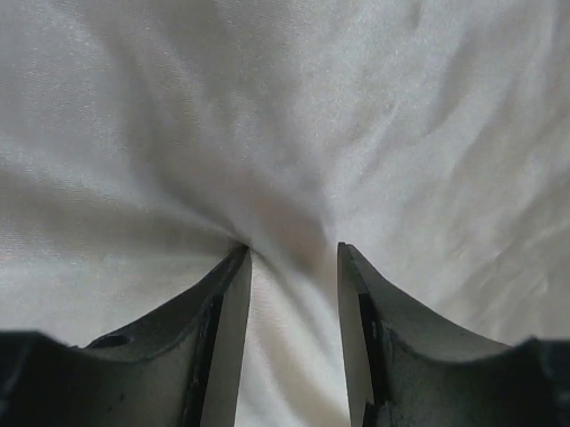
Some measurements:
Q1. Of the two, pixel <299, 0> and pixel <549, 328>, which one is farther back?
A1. pixel <549, 328>

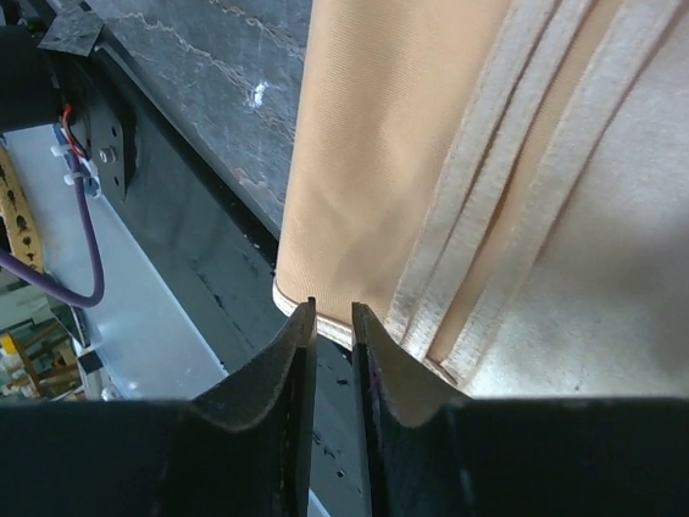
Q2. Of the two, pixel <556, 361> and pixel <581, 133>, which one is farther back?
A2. pixel <556, 361>

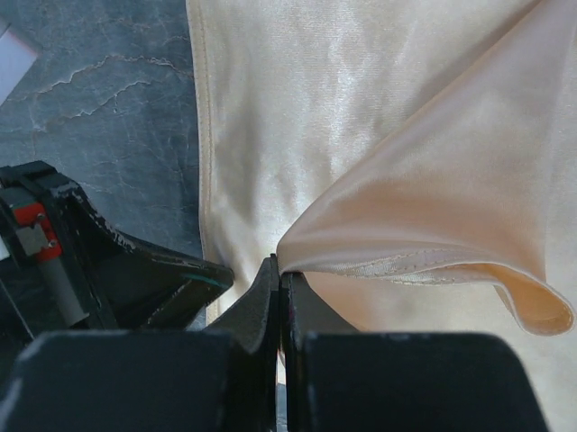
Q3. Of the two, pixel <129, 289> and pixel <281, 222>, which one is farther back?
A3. pixel <281, 222>

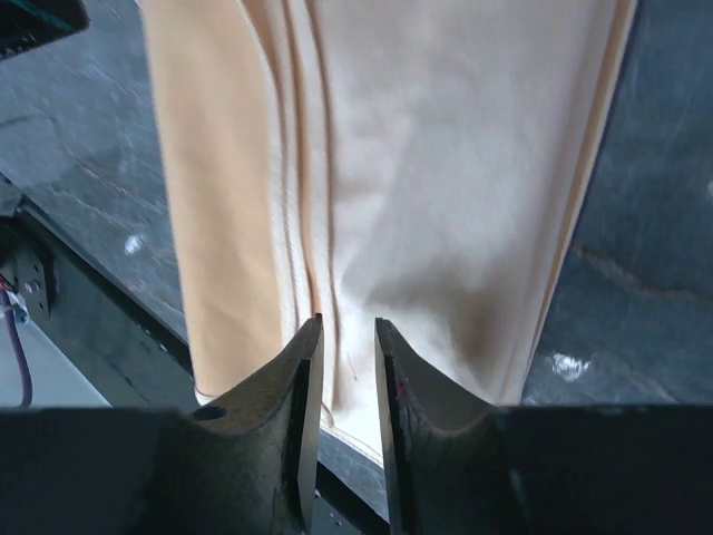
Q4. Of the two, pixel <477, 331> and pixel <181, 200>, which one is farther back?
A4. pixel <181, 200>

